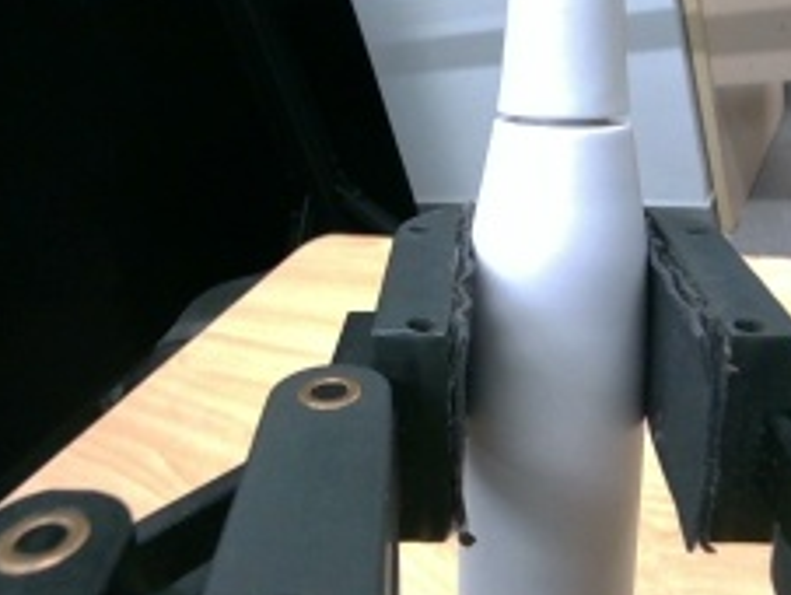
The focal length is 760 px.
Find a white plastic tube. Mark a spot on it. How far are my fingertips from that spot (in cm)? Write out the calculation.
Where the fingertips would meet: pixel (545, 267), depth ≈ 11.2 cm
White plastic tube: pixel (561, 225), depth ≈ 9.0 cm
Ahead = object depth - fingertip depth = 9.0 - 11.2 = -2.2 cm
Right of the fingertips ≈ 0.0 cm
Down from the fingertips ≈ -0.6 cm
Straight-line distance = √(ahead² + right² + down²) = √((-2.2)² + 0.0² + (-0.6)²) = 2.3 cm
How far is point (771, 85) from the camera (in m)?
1.766
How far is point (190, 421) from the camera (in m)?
0.467
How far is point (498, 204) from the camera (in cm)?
9.3
